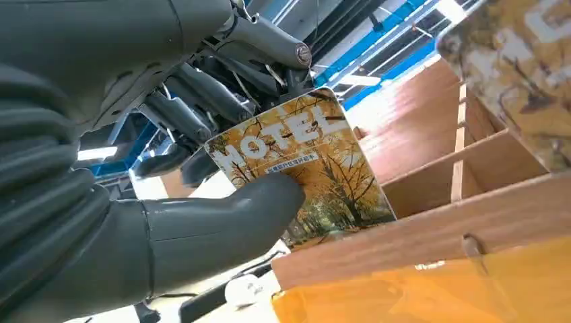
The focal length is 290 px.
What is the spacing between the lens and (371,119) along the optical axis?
23.9cm

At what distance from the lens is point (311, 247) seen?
0.421 feet

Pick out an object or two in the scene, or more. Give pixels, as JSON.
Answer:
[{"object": "yellow hotel card", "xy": [316, 168]}]

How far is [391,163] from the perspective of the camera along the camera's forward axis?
19.0 centimetres
